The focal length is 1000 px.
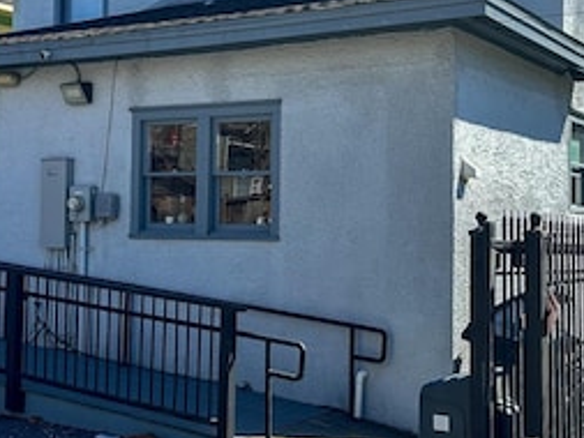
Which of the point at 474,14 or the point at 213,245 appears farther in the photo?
the point at 213,245

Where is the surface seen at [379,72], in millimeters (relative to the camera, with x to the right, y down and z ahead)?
(781, -1305, 8865)

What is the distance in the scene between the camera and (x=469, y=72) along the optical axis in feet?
29.0

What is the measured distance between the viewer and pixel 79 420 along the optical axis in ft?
28.6

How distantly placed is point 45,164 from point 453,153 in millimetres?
4629

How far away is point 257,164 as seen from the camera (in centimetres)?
972

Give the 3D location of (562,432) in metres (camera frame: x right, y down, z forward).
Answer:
(1.56, 1.23, 5.82)

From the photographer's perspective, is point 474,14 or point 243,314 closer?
point 474,14

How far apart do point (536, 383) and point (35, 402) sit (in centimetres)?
507

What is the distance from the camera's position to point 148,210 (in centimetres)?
1036

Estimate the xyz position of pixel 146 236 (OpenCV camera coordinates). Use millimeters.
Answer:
(-1481, 172, 10260)

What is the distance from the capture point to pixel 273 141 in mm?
9503

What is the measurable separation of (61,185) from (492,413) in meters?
6.48

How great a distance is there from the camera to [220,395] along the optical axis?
7761 millimetres

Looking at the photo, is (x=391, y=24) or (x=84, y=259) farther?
(x=84, y=259)

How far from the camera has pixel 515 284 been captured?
602 cm

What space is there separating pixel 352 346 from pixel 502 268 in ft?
9.89

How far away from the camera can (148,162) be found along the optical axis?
10321 mm

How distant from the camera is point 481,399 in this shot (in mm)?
5428

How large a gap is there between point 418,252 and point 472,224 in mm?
655

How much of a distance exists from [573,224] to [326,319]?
320cm
